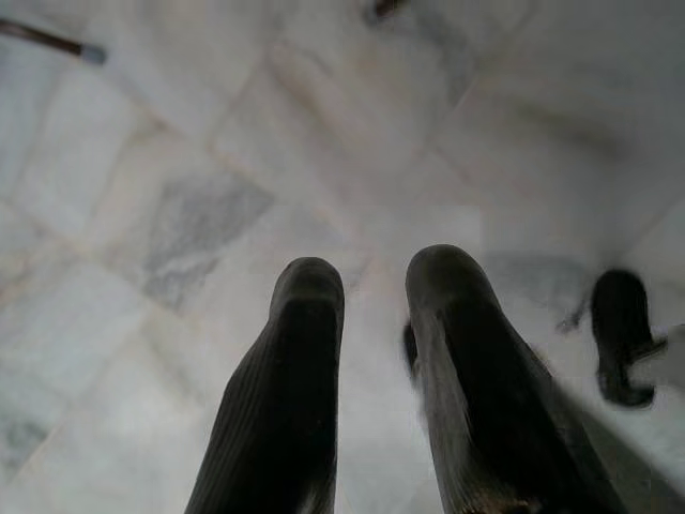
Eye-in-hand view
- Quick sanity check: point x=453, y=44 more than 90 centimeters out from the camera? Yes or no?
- No
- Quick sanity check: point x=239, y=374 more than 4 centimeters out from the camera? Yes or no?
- Yes
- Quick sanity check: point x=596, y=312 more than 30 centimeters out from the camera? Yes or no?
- Yes
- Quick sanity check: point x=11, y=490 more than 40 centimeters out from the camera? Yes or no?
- Yes
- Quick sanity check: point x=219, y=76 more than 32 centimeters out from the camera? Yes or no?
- Yes
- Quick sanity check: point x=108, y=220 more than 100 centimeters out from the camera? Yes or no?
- No
